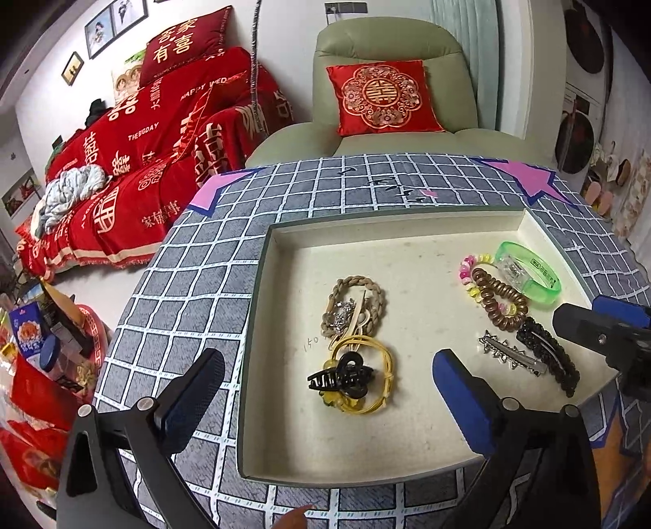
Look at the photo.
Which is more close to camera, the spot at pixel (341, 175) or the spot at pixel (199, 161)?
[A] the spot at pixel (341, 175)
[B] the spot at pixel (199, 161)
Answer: A
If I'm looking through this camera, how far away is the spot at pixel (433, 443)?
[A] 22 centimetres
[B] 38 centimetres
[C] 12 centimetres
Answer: C
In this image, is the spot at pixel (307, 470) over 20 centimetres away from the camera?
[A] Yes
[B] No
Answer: B
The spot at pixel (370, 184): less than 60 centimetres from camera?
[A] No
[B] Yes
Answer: B
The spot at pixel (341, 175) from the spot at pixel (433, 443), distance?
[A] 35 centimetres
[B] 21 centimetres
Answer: A
